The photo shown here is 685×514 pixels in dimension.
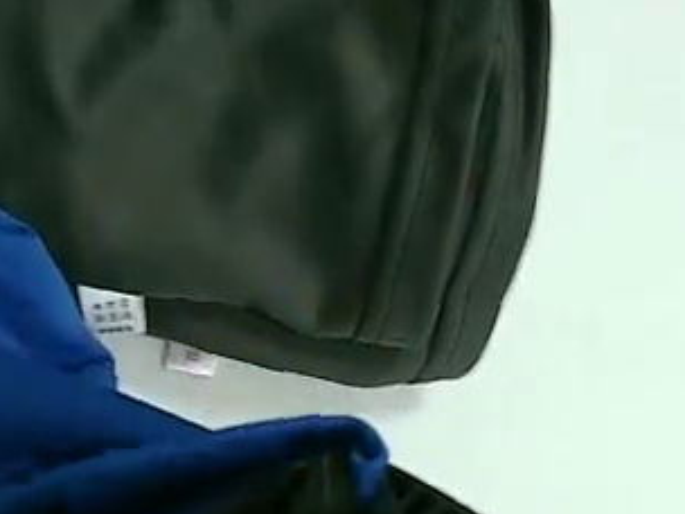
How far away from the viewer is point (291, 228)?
0.26 m

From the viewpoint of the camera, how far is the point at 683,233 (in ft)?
1.16

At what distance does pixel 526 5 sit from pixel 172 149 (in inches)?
4.09

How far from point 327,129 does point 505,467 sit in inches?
4.73

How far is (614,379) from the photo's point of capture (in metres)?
0.33

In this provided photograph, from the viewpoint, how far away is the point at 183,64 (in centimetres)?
26.3

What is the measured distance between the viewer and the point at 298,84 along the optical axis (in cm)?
26.9

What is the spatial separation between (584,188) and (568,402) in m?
0.07

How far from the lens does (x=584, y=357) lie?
329mm

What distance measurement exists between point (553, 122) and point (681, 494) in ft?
0.43

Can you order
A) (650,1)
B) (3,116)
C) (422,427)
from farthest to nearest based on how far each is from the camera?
(650,1)
(422,427)
(3,116)

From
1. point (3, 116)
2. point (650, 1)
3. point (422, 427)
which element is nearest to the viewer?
point (3, 116)

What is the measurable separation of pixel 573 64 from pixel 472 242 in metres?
0.11

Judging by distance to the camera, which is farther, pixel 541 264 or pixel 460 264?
pixel 541 264

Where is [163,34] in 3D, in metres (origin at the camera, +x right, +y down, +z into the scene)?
(-0.045, -0.055, 0.262)

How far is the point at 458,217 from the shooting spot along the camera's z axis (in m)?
0.27

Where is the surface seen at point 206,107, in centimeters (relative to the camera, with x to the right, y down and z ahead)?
(-3.4, -3.8, 26.3)

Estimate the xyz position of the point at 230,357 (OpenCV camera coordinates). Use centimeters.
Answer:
(-2.9, 2.7, 27.0)

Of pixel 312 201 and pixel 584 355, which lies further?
pixel 584 355

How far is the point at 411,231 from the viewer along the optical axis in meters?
0.27

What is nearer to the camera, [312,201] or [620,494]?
[312,201]

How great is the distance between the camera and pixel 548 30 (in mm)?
281

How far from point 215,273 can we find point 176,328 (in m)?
0.02
